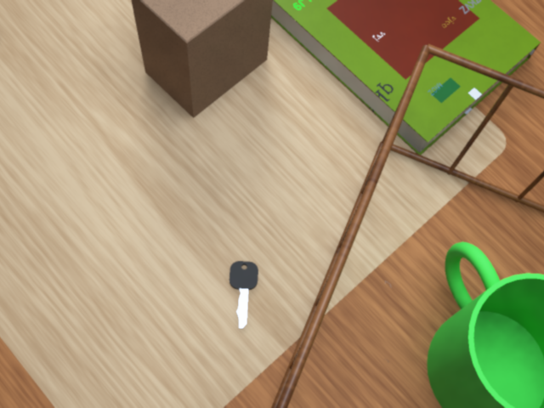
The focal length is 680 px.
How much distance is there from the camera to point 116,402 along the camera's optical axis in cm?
43.8

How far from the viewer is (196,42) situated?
1.444ft

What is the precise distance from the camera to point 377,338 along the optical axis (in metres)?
0.464

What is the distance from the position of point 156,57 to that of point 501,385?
33.0cm

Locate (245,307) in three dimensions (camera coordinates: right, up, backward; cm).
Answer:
(-1.8, -7.0, -46.4)

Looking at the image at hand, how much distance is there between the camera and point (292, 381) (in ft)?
1.058

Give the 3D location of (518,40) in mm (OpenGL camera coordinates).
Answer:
(197, 131, -540)

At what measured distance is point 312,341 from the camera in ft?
1.086

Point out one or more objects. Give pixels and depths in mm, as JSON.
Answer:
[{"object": "key", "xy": [243, 285], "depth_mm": 469}, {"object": "mug", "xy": [518, 342], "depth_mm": 464}]

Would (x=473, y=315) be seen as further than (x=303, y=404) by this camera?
No

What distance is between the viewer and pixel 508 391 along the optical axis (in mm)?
451

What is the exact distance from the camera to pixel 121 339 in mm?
453

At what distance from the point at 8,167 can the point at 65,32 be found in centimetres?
12.1

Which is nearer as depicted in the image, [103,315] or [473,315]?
[473,315]

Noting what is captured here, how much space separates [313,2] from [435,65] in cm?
10.9

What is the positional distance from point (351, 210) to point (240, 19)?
157 millimetres

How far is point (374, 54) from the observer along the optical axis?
52.5 centimetres
